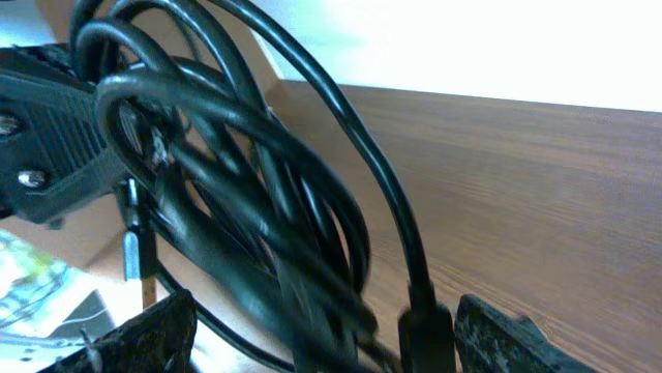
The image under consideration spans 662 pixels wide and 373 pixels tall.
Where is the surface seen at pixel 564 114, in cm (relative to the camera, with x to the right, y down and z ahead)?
(41.7, -12.6, 58.8)

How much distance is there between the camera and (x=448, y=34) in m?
0.651

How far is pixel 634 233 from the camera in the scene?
1.389ft

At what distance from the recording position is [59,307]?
200.3cm

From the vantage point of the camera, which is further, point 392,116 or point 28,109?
point 392,116

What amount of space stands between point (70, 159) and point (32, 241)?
35.81 inches

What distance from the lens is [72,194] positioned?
126mm

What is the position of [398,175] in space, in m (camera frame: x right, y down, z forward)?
(0.136, -0.020, 0.648)

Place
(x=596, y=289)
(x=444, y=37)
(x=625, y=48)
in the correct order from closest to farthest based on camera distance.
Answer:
(x=596, y=289)
(x=625, y=48)
(x=444, y=37)

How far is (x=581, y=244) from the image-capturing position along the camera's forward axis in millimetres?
439

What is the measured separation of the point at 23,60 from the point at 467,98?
28.77 inches

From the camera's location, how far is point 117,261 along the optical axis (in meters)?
0.826

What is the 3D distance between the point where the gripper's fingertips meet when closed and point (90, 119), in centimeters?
10.1

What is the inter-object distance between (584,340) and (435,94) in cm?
54.7

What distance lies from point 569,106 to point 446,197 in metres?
0.283

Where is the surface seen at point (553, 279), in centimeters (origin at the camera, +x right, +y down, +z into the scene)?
(28.8, 11.9, 42.5)

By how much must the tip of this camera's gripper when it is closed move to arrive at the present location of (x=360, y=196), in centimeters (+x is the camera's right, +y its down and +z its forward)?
(6.3, -1.5, 55.7)

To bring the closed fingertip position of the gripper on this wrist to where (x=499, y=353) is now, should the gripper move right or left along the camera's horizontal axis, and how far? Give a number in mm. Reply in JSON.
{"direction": "right", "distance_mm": 37}

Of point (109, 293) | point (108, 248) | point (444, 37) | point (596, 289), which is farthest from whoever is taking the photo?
point (108, 248)

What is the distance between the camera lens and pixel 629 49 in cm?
48.9

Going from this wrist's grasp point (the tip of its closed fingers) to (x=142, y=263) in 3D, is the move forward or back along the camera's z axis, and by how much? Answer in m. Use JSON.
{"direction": "forward", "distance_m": 0.033}

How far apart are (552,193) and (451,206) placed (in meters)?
0.146

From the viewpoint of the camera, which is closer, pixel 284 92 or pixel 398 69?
pixel 398 69

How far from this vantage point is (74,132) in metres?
0.118

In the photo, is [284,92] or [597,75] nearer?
[597,75]

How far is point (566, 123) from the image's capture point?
57.3cm

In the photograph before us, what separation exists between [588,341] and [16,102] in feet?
1.693
